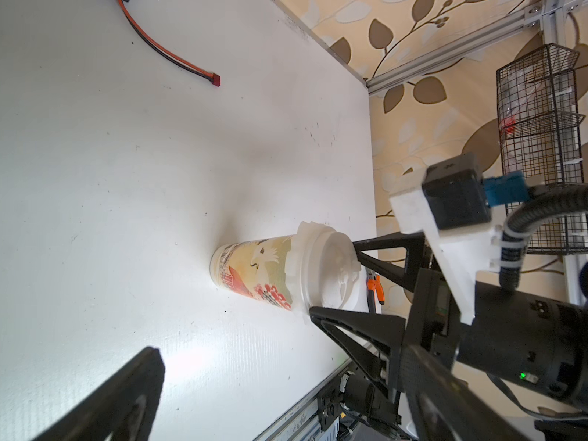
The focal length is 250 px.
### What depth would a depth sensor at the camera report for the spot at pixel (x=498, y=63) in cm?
63.5 cm from the camera.

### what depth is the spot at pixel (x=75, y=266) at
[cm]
Looks like 22.1 cm.

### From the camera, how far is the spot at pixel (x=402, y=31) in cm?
That's 61.4 cm.

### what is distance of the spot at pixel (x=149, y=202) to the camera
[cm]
27.3 cm, roughly.

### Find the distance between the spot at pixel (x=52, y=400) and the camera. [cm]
Close to 20.5 cm.

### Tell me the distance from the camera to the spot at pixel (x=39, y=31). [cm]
Depth: 21.0 cm.

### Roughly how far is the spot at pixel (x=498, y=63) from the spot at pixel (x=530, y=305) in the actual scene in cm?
Just about 71.3 cm.

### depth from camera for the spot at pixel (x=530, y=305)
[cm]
That's 17.5 cm.

